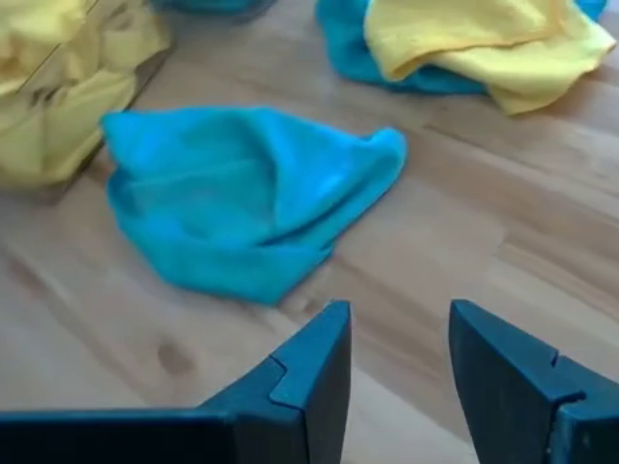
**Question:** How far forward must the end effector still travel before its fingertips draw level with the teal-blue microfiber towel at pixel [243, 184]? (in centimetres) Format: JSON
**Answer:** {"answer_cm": 22.5}

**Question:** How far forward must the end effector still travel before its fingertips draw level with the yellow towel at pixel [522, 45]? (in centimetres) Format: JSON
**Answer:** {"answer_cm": 25.9}

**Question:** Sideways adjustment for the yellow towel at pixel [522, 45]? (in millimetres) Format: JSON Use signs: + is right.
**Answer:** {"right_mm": 106}

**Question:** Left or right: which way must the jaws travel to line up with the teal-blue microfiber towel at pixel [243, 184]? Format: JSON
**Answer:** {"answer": "left"}

